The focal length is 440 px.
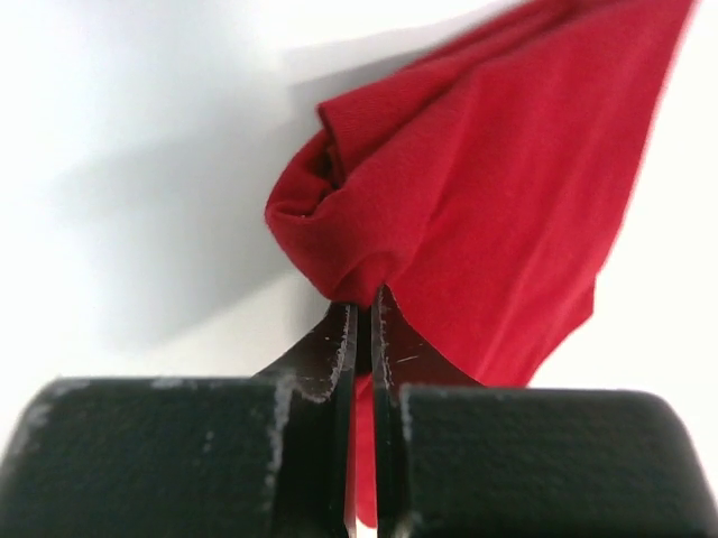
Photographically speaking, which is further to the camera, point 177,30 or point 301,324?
point 301,324

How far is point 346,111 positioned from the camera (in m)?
0.165

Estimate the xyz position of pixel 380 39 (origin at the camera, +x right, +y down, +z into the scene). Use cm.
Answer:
(0.9, -9.0, 17.3)

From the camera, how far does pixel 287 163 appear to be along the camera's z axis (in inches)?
6.59

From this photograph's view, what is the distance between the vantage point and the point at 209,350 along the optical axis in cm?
17.6

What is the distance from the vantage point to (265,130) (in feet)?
0.517

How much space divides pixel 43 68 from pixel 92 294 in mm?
66

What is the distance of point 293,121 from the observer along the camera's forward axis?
0.535ft

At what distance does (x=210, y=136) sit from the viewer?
14.7cm

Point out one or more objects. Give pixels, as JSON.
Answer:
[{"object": "cloth", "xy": [494, 168]}]

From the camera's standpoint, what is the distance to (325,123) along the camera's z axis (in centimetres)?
16.4

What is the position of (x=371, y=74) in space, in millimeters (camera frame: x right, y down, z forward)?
(5, -78, 177)

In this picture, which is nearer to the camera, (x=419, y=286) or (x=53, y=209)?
(x=53, y=209)

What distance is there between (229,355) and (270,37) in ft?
0.397

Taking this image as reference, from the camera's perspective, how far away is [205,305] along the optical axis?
0.167m

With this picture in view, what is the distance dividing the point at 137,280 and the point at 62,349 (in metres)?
0.031

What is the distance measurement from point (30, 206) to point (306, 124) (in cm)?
9.2
